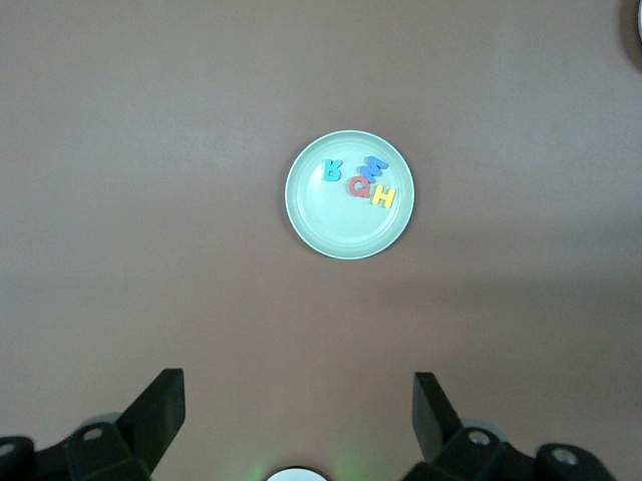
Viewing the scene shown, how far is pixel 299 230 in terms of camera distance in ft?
2.032

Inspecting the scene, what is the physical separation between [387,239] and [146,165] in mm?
408

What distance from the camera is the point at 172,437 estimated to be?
0.449ft

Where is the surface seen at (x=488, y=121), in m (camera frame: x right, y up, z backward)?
(0.257, 0.193, -0.606)

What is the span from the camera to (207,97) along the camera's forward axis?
2.002ft

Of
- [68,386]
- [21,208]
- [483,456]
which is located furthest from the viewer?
[68,386]

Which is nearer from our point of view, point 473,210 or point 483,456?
point 483,456

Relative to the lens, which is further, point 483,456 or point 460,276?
point 460,276

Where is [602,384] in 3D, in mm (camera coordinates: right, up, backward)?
(488, -245, -675)

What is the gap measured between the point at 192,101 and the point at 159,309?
35.2cm

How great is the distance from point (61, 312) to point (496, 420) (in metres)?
0.794

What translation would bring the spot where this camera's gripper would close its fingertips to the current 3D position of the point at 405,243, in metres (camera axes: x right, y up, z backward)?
(0.145, 0.065, -0.477)

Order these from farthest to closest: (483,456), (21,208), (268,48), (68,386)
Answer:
1. (68,386)
2. (21,208)
3. (268,48)
4. (483,456)

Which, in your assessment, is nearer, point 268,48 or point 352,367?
point 268,48

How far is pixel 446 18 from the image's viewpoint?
58.3cm

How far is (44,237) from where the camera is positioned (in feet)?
2.148

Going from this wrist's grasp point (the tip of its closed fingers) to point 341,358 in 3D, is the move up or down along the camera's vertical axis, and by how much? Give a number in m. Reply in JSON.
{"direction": "down", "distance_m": 0.136}

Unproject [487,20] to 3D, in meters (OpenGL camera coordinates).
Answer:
(0.246, 0.339, -0.582)

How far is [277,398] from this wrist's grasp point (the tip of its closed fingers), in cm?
57.7

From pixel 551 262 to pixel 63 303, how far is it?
83.6 centimetres

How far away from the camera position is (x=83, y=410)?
70.8 cm

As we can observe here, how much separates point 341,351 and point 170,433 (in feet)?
1.830

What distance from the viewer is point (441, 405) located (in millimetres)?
123

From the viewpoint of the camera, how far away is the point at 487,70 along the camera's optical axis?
594mm

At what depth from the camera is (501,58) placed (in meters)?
0.591

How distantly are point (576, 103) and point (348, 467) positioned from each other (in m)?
0.730

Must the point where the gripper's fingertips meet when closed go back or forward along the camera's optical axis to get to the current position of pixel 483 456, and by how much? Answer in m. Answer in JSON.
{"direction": "back", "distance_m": 0.067}
